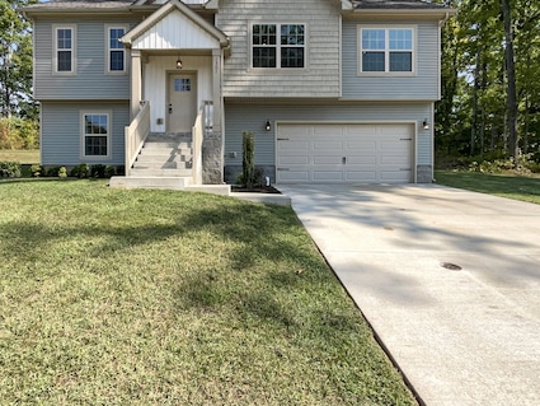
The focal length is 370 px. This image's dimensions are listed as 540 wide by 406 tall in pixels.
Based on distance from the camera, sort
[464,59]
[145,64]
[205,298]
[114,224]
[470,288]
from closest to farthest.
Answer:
[205,298], [470,288], [114,224], [145,64], [464,59]

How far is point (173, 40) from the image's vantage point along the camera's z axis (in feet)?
30.5

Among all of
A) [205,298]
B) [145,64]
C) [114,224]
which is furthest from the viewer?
[145,64]

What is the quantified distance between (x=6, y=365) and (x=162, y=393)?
1.04 m

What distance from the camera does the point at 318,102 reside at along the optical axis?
1276 cm

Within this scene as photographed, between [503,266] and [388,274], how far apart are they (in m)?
1.51

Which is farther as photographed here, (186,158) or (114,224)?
(186,158)

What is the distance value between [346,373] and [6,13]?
4045 cm

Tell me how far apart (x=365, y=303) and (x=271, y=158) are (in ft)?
32.3

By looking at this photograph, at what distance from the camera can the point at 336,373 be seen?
2.46 meters

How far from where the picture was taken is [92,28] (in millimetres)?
11853

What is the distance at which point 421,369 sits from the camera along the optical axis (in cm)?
255

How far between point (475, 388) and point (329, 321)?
1030 millimetres

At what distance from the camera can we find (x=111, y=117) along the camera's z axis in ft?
41.4

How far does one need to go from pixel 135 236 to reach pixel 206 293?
66.7 inches

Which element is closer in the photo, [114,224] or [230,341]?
[230,341]

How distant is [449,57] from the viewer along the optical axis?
2569 cm

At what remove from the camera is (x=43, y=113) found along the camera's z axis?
12.2 meters

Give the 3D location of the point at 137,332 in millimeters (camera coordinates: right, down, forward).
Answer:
(-985, 951, 2708)

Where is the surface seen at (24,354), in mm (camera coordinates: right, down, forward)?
(-1626, 995, 2368)

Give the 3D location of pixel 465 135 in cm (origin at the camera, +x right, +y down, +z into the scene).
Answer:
(1289, -456, 2557)

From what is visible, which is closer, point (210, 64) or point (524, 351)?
point (524, 351)

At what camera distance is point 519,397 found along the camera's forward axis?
2.36 metres
